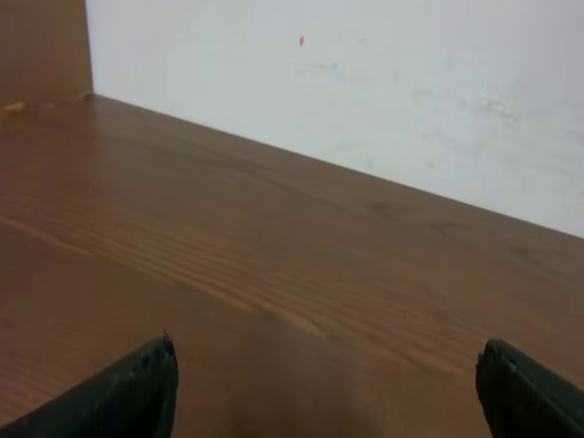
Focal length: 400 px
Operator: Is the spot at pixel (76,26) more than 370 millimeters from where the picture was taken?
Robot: yep
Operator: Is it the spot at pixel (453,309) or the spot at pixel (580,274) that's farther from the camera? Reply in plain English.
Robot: The farther one is the spot at pixel (580,274).
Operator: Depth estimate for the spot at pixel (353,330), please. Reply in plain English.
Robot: About 336 millimeters.
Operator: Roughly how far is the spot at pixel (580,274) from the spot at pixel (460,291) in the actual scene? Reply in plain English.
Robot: ~200 millimeters
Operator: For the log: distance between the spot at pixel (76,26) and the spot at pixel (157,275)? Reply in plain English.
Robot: That's roughly 499 millimeters.
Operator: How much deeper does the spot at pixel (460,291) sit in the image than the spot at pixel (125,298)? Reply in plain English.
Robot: Approximately 69 millimeters.
